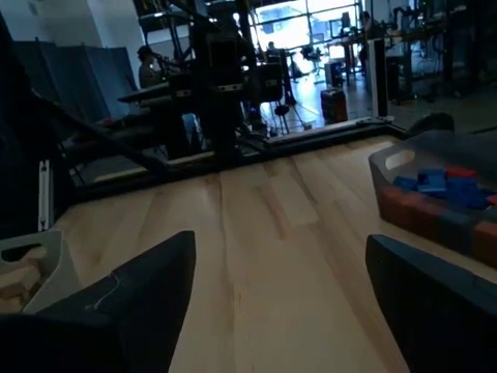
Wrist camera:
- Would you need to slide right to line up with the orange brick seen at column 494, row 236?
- Yes.
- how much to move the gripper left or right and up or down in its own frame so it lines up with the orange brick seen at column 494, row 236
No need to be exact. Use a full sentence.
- To line the gripper up with the orange brick seen at column 494, row 236 in its own frame, it should move 21 cm to the right and 9 cm down.
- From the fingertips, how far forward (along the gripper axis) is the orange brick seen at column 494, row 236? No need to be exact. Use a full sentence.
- The fingertips would draw even with the orange brick seen at column 494, row 236 after a forward move of 18 cm.
